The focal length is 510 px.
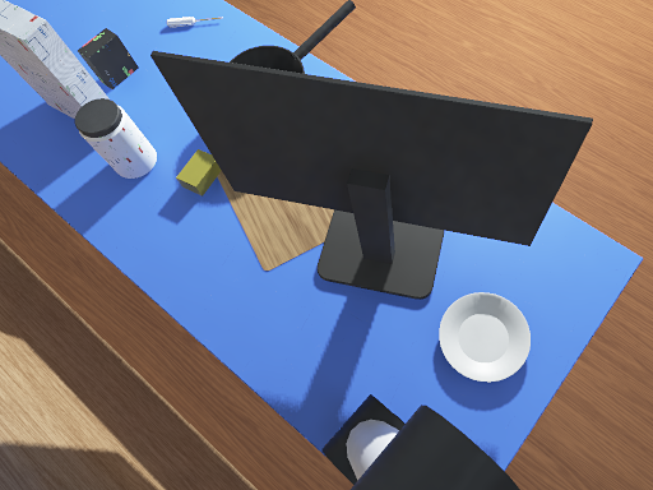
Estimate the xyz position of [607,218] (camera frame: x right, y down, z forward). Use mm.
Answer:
(940, -87, 1607)

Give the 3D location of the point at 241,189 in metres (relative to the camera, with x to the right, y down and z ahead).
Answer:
(-0.140, -0.094, 0.893)

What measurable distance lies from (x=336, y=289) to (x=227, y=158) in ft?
1.008

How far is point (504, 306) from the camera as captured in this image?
87.2cm

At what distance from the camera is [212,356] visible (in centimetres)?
162.9

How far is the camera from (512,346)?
0.850m

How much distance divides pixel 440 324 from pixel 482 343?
3.17 inches

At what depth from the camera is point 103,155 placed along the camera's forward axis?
1.046m

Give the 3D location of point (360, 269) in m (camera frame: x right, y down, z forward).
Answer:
(0.065, 0.046, 0.949)

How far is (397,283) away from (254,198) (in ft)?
1.132

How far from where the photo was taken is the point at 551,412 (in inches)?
54.95

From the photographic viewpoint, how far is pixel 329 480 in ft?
4.678

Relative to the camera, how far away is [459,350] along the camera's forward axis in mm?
863

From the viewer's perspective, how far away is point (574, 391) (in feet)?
4.620

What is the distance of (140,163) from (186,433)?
0.748 m

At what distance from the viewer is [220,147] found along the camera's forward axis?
78.1 centimetres
